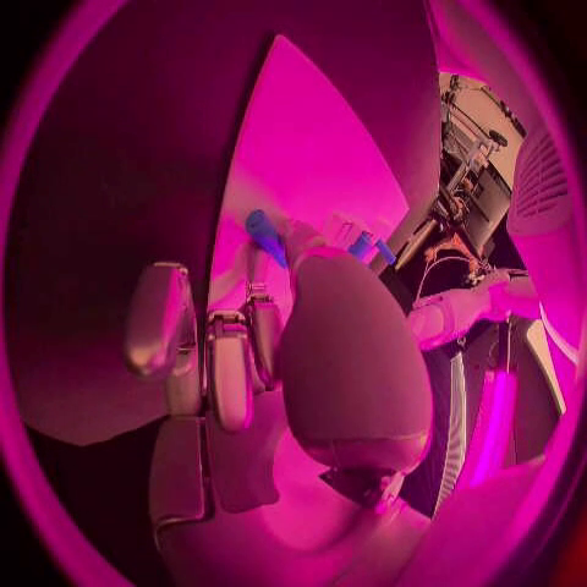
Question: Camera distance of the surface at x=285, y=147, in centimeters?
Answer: Around 8.0 cm.

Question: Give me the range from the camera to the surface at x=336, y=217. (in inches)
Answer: I'd estimate 6.2 in.

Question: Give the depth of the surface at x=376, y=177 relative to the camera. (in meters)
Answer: I'd estimate 0.150 m.

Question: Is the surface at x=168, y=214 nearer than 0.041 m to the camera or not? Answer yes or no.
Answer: No.

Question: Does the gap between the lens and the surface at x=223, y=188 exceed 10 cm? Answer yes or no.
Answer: No.

